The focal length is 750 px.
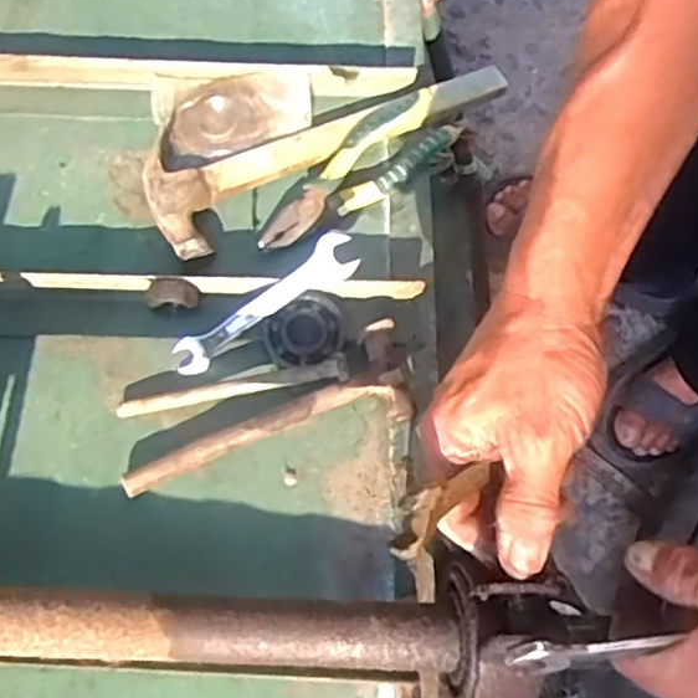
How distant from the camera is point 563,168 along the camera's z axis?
12.62 inches

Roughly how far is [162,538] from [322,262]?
221mm

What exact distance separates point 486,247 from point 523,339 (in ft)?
2.108

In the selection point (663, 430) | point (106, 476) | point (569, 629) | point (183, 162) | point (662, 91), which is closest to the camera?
point (662, 91)

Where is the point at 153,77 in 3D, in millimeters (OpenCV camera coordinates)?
(-167, -232, 627)

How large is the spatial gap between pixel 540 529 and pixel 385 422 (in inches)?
9.01

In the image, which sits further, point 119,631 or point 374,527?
point 374,527

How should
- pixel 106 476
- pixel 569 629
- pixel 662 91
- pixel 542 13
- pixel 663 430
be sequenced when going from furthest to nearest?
1. pixel 542 13
2. pixel 663 430
3. pixel 106 476
4. pixel 569 629
5. pixel 662 91

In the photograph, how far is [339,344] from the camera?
0.555m

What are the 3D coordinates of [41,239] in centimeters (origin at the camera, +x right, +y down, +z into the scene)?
(-24.5, -8.8, 58.3)

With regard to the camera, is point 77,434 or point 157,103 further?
point 157,103

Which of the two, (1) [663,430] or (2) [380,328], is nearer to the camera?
(2) [380,328]

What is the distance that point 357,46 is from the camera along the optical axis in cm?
67.8

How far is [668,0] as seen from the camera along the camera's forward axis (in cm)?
29.7

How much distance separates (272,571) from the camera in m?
0.497

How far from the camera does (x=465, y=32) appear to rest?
3.287 feet

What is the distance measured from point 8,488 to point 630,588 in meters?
0.390

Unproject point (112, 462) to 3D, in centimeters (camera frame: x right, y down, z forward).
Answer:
(-16.6, 8.0, 51.9)

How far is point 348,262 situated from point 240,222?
0.372 feet

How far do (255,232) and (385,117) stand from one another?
0.147 m

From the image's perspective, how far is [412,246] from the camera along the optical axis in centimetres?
60.2

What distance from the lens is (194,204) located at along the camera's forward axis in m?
0.586

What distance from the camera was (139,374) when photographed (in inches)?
21.47
